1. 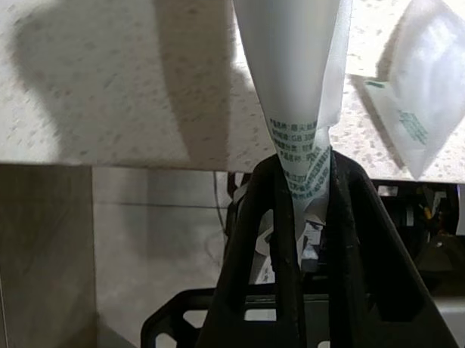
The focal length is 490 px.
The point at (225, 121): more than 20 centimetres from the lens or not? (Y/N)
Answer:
Y
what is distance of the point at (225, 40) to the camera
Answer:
26.6 centimetres
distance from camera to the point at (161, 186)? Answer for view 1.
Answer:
125.1 centimetres
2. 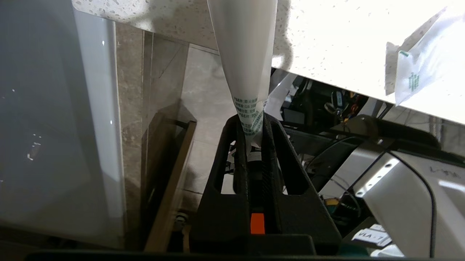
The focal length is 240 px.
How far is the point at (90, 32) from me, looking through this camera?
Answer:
47.2 centimetres
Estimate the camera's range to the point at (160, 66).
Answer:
70.0 centimetres
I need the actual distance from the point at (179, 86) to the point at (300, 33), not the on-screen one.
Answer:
98.1 centimetres
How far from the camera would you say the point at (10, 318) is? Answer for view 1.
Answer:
70.0 centimetres
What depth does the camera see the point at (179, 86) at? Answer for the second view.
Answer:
115.2 centimetres
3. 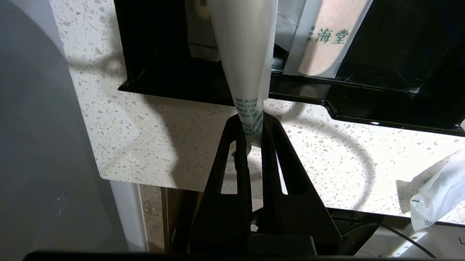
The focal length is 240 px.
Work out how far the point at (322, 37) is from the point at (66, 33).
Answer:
17.6 centimetres
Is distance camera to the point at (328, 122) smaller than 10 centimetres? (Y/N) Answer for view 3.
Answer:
N
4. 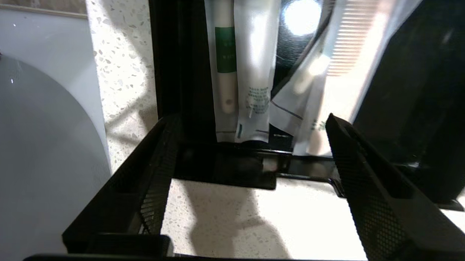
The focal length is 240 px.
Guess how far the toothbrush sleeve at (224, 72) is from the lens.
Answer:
16.1 centimetres
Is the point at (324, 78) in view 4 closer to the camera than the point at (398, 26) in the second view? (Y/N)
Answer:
Y
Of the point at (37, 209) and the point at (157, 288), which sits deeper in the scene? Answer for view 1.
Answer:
the point at (157, 288)
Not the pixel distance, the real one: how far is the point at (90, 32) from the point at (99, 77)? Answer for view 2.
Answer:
10.5 centimetres
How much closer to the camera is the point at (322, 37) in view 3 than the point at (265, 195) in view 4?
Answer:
8.9 centimetres
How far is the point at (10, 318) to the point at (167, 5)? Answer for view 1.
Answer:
59.5 centimetres
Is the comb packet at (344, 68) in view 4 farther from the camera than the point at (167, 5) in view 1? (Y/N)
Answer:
N
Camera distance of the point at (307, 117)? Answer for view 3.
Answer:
20.3 centimetres
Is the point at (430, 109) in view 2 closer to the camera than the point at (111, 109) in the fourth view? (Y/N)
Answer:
N
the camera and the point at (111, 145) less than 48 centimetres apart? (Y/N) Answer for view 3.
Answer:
Y
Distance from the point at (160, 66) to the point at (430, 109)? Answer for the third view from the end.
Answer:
63.9 centimetres
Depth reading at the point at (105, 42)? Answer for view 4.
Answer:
18.3 centimetres
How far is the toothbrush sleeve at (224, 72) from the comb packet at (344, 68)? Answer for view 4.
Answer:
7.6 centimetres
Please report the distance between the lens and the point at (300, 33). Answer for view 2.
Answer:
23.6 centimetres
